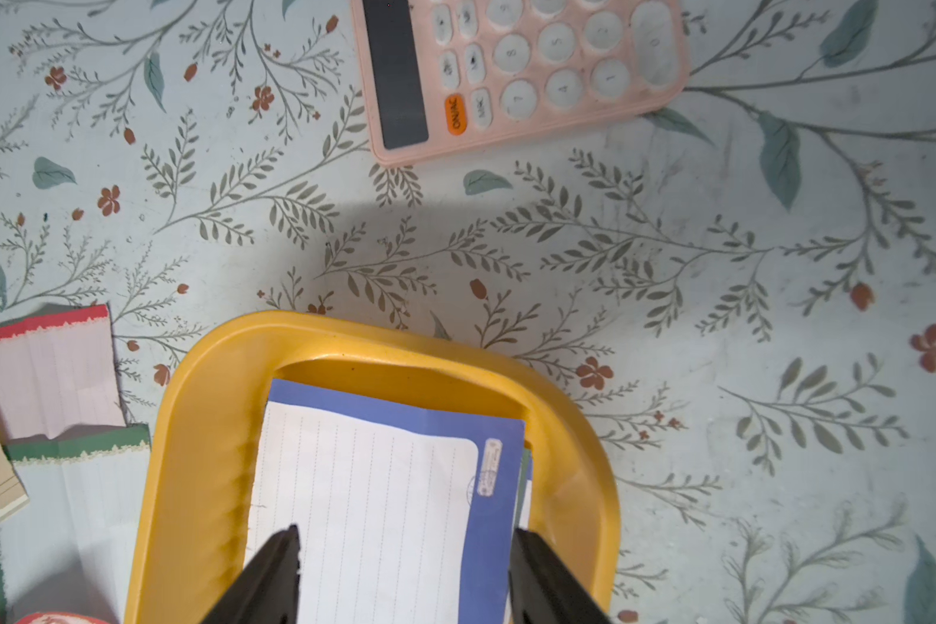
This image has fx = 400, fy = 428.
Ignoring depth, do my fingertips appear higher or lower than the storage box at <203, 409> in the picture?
Lower
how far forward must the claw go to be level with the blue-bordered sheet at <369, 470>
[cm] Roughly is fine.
8 cm
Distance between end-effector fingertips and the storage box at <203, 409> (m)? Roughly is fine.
0.11 m
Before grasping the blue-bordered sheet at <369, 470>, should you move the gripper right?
No
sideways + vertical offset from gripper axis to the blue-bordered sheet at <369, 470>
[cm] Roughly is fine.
Left 2 cm / down 5 cm
